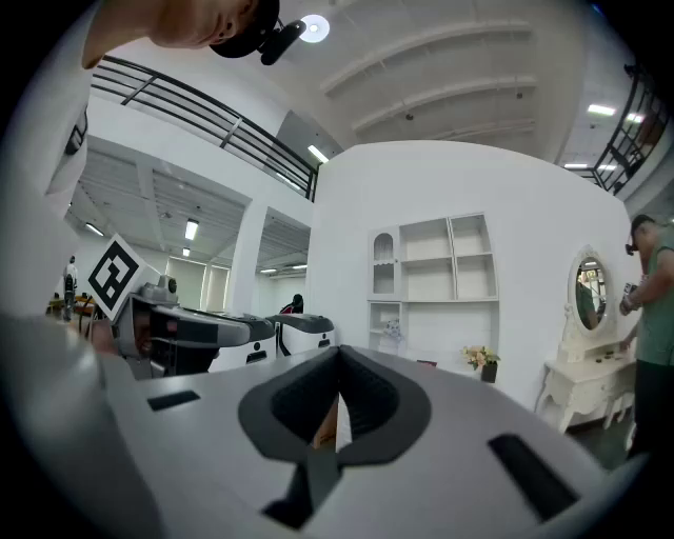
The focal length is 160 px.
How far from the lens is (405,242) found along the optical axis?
4.845ft

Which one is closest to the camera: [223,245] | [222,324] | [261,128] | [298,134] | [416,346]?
[222,324]

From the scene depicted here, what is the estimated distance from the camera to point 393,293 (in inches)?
48.57

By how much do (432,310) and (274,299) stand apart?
6630 millimetres

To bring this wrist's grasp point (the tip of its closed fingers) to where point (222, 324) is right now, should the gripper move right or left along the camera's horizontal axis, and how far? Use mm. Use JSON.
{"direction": "left", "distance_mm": 116}

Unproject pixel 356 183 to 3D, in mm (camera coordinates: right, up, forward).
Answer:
(236, 1207, 2095)

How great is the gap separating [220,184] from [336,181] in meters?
1.67

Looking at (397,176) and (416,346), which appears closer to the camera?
(416,346)

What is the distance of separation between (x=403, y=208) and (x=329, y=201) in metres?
1.25

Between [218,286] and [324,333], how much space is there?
22.116 feet

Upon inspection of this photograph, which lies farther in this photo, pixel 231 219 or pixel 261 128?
pixel 231 219

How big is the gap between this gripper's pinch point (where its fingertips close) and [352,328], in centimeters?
170.8

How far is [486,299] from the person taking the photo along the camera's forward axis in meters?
0.83

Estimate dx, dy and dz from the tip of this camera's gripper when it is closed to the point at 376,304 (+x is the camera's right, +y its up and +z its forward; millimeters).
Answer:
(346, -278, 1328)

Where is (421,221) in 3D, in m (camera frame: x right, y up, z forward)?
(0.676, 0.391, 1.205)

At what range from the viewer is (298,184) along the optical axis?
269.2 cm

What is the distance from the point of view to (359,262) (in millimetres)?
1808

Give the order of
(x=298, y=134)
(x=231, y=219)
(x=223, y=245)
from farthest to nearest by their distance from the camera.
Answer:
(x=223, y=245) > (x=298, y=134) > (x=231, y=219)

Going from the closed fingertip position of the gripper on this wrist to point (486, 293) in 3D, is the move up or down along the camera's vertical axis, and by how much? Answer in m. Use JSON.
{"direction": "down", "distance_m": 0.140}

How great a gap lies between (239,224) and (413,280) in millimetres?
3160

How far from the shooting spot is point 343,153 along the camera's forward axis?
2484 mm

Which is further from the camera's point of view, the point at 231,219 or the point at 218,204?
the point at 231,219

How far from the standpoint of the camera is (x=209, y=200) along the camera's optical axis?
6.592 ft

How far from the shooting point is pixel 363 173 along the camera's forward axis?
2055mm

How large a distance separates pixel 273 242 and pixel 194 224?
1897 millimetres

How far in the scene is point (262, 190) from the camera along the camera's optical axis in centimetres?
187.1

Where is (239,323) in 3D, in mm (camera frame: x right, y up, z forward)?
(-110, -60, 154)
